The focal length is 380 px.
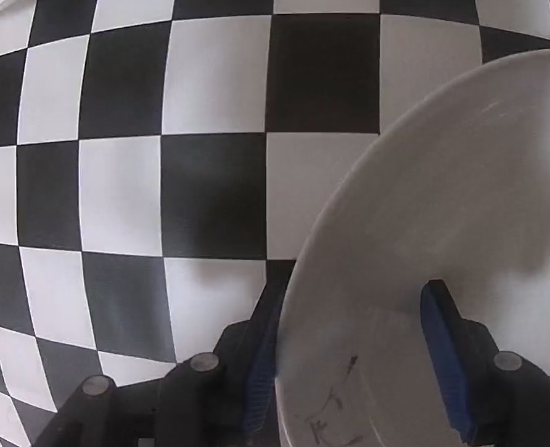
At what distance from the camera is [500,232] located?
0.378ft

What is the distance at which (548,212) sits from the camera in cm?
11.2

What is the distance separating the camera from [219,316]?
150 millimetres

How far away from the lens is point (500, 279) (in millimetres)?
118

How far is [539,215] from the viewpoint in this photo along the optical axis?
0.11 m

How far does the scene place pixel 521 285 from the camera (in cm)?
11.8
